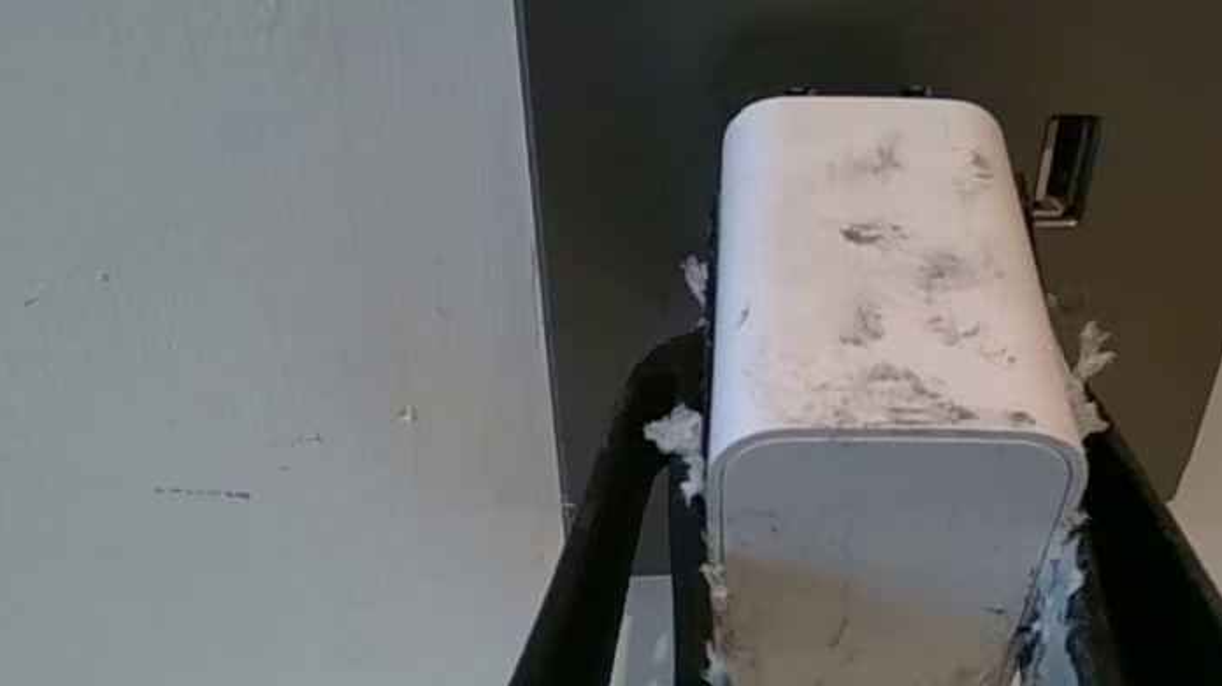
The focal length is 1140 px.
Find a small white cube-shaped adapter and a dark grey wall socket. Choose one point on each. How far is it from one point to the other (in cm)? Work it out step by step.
Small white cube-shaped adapter: pixel (891, 407), depth ≈ 8.6 cm
Dark grey wall socket: pixel (1117, 16), depth ≈ 11.3 cm
Offset in the image plane ≈ 4.7 cm
Depth offset = 11.3 − 8.6 = 2.7 cm
Straight-line distance = √(offset in the image plane² + depth offset²) = √(4.7² + 2.7²) = 5.4 cm
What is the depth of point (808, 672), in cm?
10.6
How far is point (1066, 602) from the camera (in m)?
0.091
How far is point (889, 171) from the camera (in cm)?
10.7
